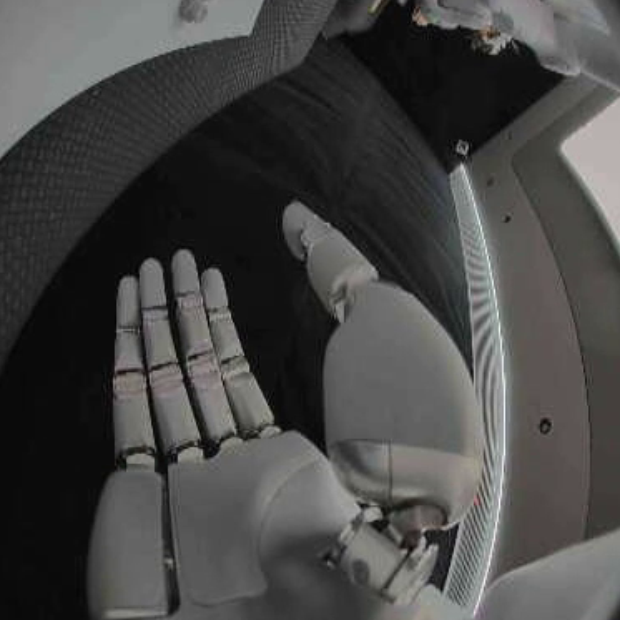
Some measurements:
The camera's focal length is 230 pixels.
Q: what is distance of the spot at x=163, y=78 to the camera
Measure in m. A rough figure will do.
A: 0.15 m, roughly.
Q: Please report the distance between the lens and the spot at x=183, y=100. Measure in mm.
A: Roughly 203 mm.
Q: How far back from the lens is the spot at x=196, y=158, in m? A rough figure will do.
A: I'd estimate 0.27 m.
